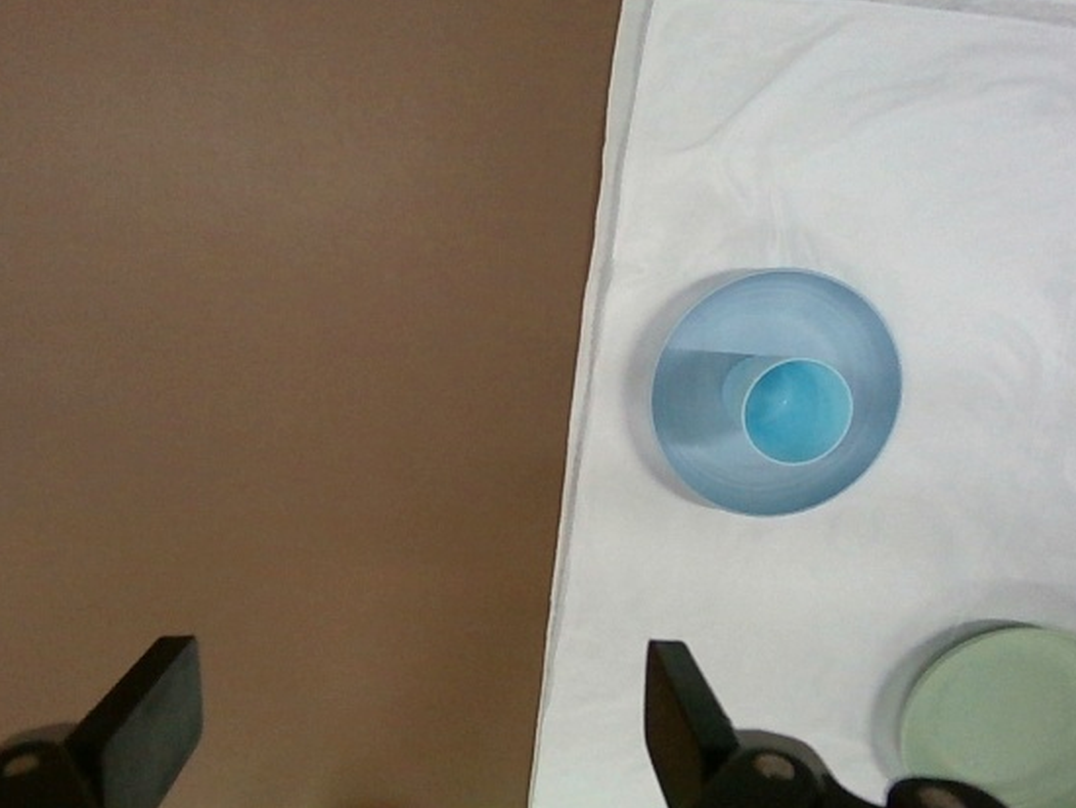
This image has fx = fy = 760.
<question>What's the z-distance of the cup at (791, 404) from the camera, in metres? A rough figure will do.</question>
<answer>~0.57m</answer>
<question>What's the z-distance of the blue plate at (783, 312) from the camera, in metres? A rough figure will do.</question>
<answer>~0.60m</answer>
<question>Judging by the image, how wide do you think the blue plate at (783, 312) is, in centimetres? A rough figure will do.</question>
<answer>~20cm</answer>
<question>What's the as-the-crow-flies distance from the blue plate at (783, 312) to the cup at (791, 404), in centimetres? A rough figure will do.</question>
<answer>~8cm</answer>
